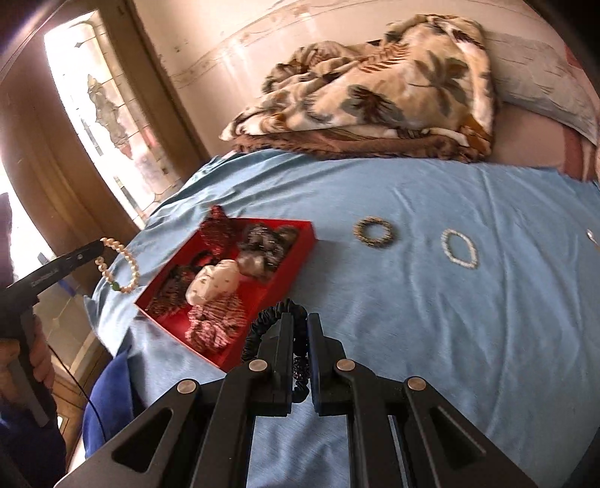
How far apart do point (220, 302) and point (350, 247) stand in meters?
0.192

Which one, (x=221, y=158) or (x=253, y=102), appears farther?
(x=221, y=158)

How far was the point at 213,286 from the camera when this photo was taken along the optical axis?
263 millimetres

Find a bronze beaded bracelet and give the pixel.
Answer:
[374, 233]

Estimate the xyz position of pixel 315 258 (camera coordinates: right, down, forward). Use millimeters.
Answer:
(28, -1, 331)

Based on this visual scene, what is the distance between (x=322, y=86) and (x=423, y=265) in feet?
1.770

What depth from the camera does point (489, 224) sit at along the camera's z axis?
0.256m

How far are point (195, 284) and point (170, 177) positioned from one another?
3.573 feet

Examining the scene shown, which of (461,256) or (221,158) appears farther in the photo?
(221,158)

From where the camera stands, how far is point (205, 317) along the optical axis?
0.894 ft

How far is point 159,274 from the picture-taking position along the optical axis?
36.4cm

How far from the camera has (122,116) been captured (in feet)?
2.410

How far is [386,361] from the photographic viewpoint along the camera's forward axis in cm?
19.7

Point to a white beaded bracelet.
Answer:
(459, 249)

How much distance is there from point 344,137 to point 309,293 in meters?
0.440

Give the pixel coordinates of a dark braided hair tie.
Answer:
(268,323)

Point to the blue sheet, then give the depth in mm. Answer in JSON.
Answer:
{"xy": [450, 338], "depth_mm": 187}

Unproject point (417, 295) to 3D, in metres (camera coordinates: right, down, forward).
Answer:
(0.139, 0.042, 0.236)

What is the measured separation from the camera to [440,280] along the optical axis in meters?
0.238

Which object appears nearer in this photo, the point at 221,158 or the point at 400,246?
the point at 400,246

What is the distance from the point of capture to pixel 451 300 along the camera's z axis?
0.215 m
